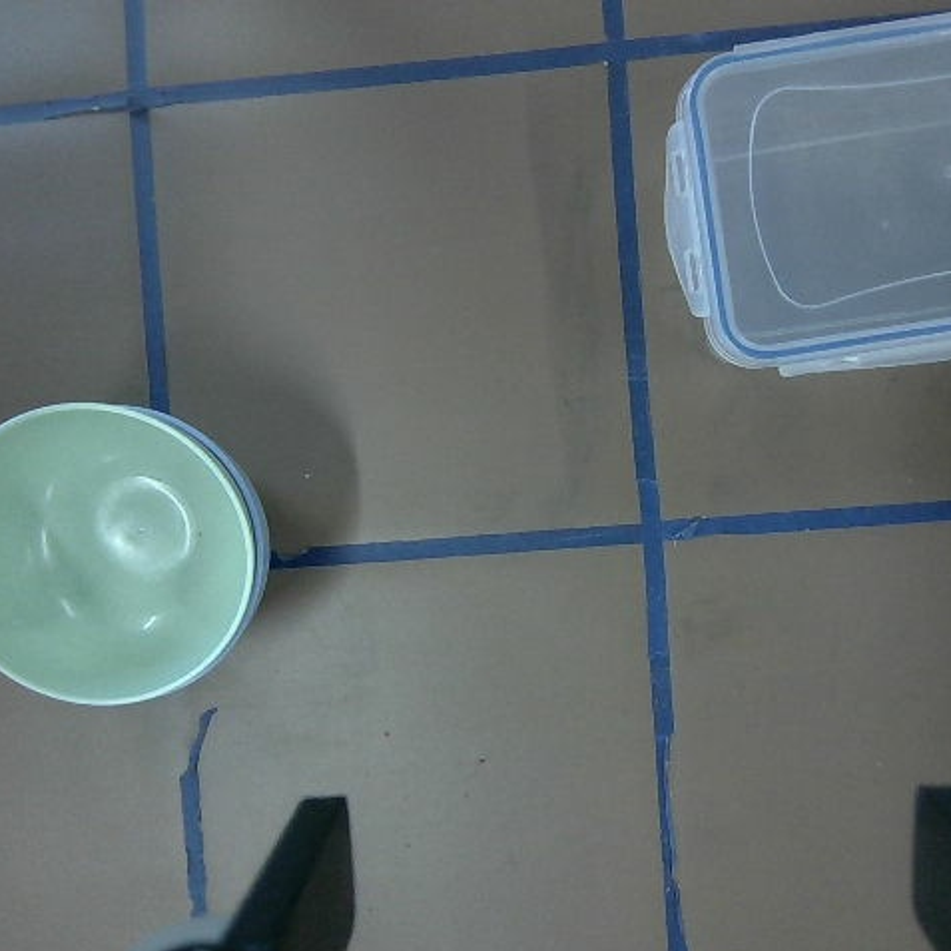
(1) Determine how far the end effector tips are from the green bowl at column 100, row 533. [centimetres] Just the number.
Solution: 38.8
